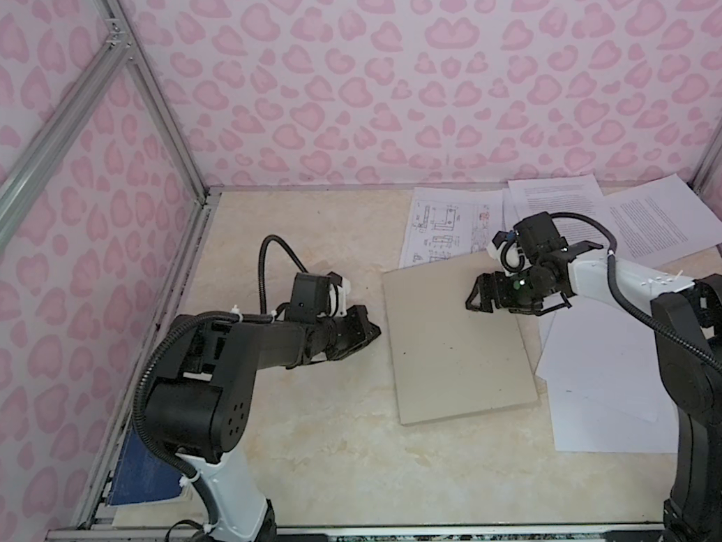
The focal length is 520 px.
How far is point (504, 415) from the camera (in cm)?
88.4
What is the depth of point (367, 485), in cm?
82.2
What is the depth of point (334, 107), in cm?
110.2
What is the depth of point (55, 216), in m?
0.812
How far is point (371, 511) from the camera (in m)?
0.799
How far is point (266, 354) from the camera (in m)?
0.618
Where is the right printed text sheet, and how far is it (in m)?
(663, 220), 1.170 m
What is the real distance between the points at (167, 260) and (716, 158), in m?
1.251
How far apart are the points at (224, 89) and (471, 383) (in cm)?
75.6
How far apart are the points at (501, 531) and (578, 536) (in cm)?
11.3
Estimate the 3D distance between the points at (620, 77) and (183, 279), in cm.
99.7
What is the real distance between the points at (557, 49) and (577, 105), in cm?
14.5
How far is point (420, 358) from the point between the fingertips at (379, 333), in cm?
10.3
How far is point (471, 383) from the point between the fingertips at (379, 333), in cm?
19.7
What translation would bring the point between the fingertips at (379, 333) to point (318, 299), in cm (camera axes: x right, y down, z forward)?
-8.3, -8.5, -16.2
